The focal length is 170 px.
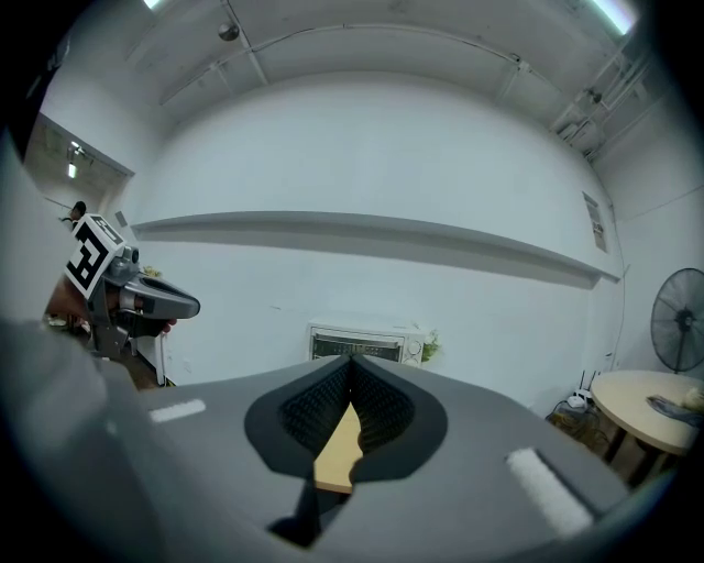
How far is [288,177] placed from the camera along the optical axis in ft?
2.531

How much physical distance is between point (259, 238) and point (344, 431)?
3.433 ft

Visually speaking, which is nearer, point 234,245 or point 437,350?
point 437,350

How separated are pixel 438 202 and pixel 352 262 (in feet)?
1.714

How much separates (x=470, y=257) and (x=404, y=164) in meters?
0.623

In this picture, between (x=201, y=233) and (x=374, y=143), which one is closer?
(x=374, y=143)

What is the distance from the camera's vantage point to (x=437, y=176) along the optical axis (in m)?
0.723

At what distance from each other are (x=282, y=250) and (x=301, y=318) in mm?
406

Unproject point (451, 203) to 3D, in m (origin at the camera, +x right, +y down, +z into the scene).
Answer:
(0.481, -0.355, 0.703)

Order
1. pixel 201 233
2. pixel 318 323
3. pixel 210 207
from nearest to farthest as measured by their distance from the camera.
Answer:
pixel 318 323 → pixel 210 207 → pixel 201 233

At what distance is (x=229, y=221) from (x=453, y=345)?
1.577 meters

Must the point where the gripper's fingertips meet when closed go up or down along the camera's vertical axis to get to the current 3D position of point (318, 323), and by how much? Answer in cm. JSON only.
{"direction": "down", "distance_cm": 11.7}

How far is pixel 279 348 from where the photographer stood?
33.78 inches

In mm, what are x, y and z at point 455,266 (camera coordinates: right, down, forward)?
(566, -56, 827)

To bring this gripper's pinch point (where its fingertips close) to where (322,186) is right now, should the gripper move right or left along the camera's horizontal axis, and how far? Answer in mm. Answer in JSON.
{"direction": "left", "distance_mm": 139}

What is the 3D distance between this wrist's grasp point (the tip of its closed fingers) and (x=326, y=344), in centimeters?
50.8

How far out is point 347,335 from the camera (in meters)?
0.564

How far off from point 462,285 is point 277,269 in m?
1.038

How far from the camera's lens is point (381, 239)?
875 millimetres

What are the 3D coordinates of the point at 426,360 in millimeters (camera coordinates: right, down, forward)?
(377, 427, 760)

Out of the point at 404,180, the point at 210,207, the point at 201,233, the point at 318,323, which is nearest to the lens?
the point at 318,323

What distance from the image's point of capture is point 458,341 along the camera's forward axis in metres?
0.784

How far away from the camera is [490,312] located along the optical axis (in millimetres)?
782

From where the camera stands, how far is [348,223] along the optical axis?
85.5 cm

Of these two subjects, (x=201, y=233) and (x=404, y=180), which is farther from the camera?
(x=201, y=233)

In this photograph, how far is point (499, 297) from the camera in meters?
0.785

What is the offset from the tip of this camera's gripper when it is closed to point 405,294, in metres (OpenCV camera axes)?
(0.279, 0.036, 0.728)
